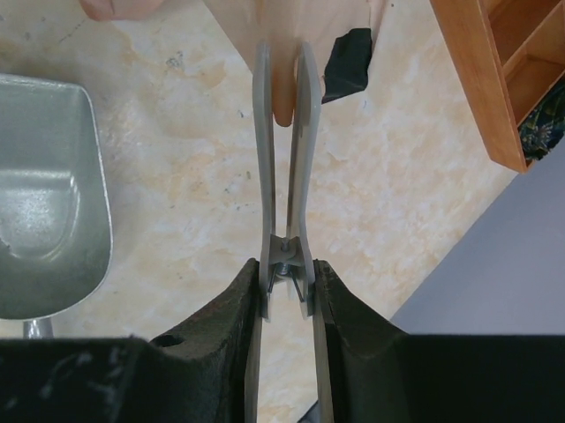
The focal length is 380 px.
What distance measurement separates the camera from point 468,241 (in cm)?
59.6

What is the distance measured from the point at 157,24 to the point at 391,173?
0.26 m

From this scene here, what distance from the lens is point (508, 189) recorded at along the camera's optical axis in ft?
1.99

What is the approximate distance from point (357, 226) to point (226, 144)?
0.606 ft

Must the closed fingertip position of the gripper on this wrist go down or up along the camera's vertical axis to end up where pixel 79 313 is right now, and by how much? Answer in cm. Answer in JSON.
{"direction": "down", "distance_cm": 5.5}

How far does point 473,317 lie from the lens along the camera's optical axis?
0.55m

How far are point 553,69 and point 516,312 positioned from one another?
328 millimetres

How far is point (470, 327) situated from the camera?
547mm

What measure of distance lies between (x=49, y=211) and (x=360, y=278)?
333mm

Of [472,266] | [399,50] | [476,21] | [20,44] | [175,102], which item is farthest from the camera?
[472,266]

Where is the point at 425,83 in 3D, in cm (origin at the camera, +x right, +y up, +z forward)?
(13.6, 12.2, 35.5)

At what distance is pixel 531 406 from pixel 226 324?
0.06m

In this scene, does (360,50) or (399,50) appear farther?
(399,50)

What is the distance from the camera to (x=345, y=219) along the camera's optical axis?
0.39m

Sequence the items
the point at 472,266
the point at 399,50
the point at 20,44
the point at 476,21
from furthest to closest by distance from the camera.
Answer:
the point at 472,266 > the point at 399,50 > the point at 476,21 > the point at 20,44

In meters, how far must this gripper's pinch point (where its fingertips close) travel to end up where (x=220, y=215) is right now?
0.17

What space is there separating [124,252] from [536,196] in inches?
23.29

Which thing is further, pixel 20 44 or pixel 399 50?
pixel 399 50

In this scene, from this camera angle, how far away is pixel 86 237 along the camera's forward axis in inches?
9.73

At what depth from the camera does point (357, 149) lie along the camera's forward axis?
353 mm

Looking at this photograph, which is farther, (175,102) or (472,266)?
(472,266)

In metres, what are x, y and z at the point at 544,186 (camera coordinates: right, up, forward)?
(0.411, 0.040, 0.573)

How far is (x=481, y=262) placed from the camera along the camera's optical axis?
0.58 metres

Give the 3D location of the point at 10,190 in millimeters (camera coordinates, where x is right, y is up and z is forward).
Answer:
(-156, 12, 225)

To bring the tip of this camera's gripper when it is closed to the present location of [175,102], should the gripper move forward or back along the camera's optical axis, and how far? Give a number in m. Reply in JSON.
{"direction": "forward", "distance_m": 0.103}

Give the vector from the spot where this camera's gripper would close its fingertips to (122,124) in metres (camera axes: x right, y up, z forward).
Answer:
(-0.103, 0.076, 0.094)

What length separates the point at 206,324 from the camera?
0.08 m
